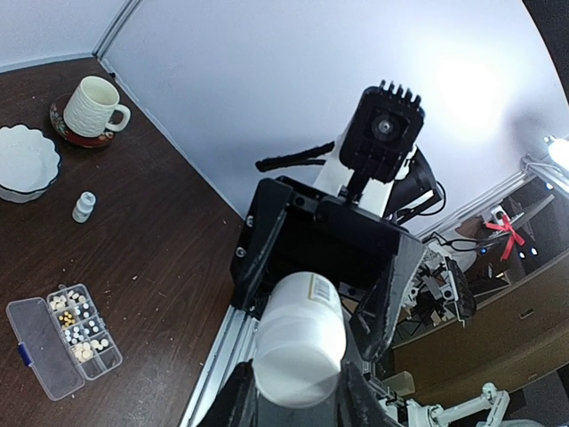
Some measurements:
1. How far back from the lens is the spot at x=546, y=203?
It's about 50.1 centimetres away.
2. Camera distance of the spot at x=39, y=143?
Maybe 36.5 centimetres.
3. Does the spot at x=198, y=98 lie beyond 130 centimetres of the camera? True or false?
false
4. How far is the spot at x=57, y=294 from me, looking through this camera?
It's 31.8 centimetres away.
